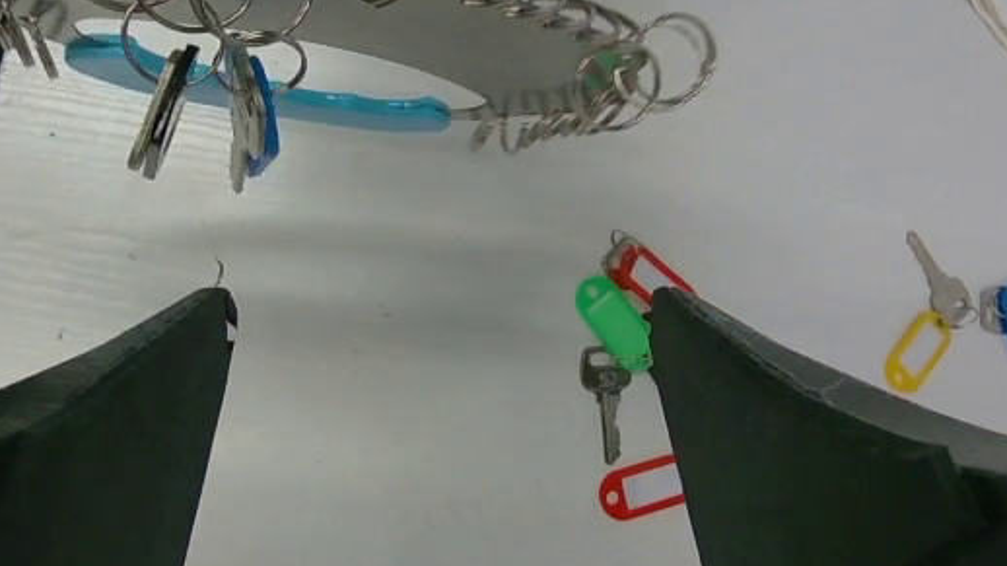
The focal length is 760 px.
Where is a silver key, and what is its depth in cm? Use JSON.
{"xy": [949, 296], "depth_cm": 40.3}
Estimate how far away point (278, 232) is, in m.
0.322
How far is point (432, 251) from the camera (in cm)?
33.7
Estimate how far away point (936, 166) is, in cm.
41.6
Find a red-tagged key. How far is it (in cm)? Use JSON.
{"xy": [648, 487], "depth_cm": 34.4}
